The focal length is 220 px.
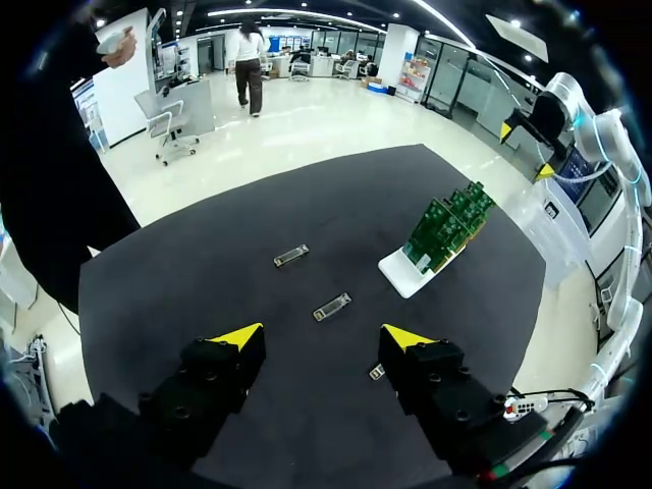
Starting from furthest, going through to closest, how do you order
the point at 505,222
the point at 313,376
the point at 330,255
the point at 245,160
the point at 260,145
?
the point at 260,145
the point at 245,160
the point at 505,222
the point at 330,255
the point at 313,376

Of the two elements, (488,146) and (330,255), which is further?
(488,146)

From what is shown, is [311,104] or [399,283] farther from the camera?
[311,104]

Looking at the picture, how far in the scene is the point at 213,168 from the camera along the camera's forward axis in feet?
5.745

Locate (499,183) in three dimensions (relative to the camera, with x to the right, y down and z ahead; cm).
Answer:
(279.9, -104.8, 255.7)

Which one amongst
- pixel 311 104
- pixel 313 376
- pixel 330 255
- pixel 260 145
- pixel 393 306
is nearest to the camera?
pixel 313 376

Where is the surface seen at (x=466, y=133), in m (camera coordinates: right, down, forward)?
(3.345, -2.770, 3.869)

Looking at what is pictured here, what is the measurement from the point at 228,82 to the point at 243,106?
289.2cm

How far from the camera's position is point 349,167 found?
1.753ft

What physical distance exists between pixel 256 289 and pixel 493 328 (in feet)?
1.447

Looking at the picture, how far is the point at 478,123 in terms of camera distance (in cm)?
369.0

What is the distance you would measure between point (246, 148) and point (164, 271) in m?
2.165

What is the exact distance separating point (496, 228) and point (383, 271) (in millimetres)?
459

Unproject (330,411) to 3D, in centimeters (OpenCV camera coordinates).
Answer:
(0.3, 20.5, 21.2)

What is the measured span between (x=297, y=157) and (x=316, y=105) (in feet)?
6.636

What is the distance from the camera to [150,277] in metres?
0.272

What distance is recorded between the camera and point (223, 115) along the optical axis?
265.1cm

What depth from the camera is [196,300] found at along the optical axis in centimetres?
27.1

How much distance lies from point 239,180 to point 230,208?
149.0 centimetres

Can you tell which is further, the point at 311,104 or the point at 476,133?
the point at 476,133

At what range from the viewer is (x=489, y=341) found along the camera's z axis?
28.8cm

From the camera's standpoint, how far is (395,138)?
2696 millimetres

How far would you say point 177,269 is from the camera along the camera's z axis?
0.962ft
